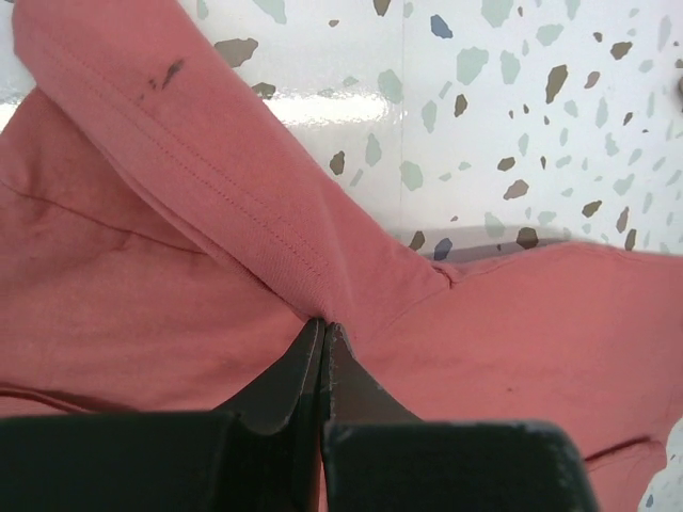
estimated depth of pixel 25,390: 193 millimeters.
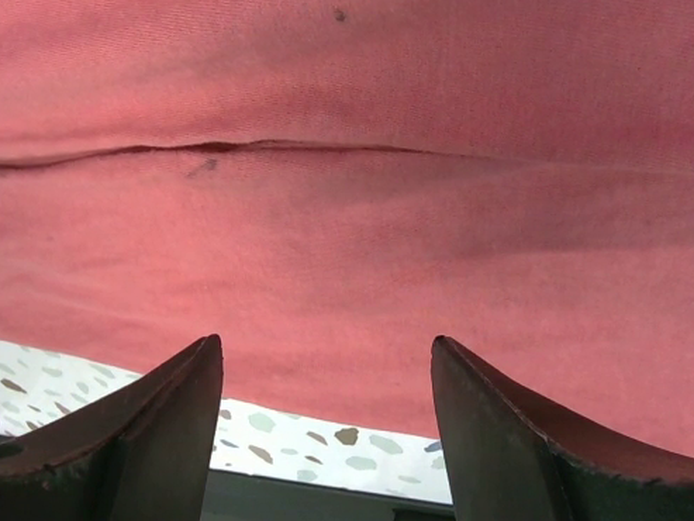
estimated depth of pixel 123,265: 223 millimeters.
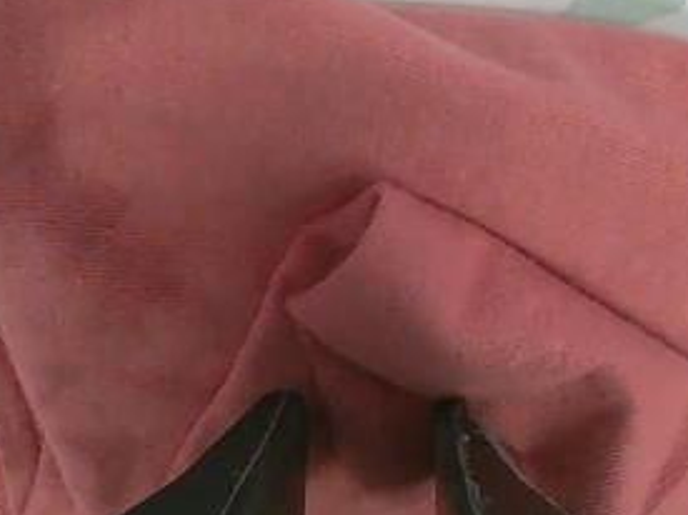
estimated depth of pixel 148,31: 121 millimeters.
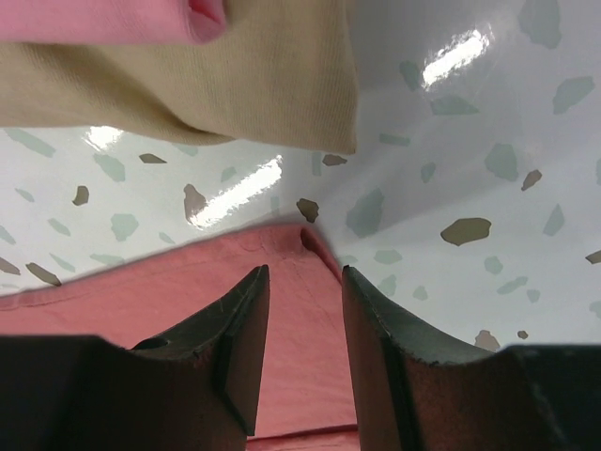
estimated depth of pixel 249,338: 99 millimeters.
